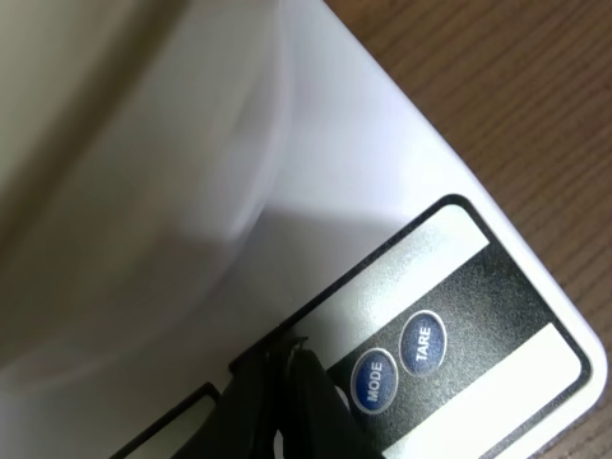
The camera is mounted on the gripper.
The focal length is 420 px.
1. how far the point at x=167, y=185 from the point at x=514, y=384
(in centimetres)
My estimate is 9.2 centimetres.
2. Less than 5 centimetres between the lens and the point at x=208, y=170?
No
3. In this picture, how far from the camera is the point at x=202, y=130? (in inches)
3.7 inches.
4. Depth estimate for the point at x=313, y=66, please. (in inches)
3.9 inches, roughly.
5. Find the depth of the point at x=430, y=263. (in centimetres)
Its depth is about 9.7 centimetres.
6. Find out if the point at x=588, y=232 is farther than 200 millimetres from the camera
No
